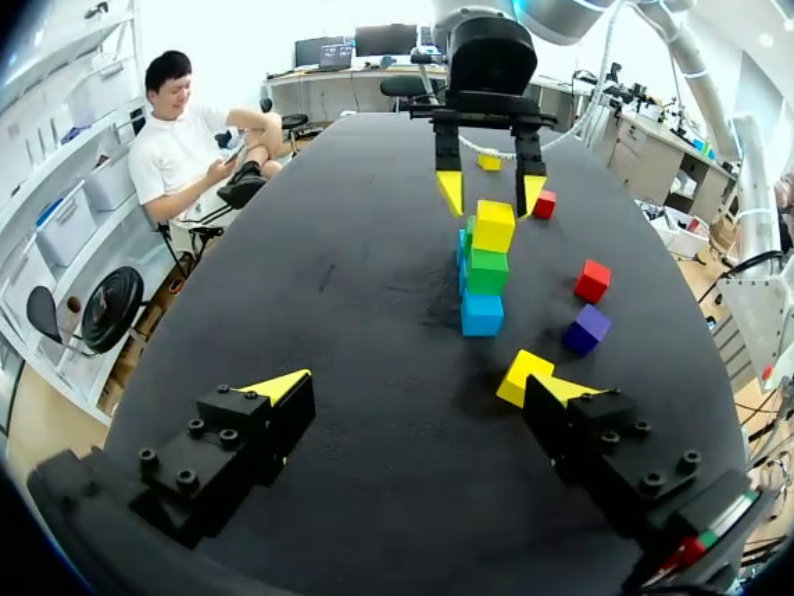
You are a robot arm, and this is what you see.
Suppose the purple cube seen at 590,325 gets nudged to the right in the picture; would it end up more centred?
no
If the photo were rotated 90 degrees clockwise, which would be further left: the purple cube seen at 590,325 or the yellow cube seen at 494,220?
the purple cube
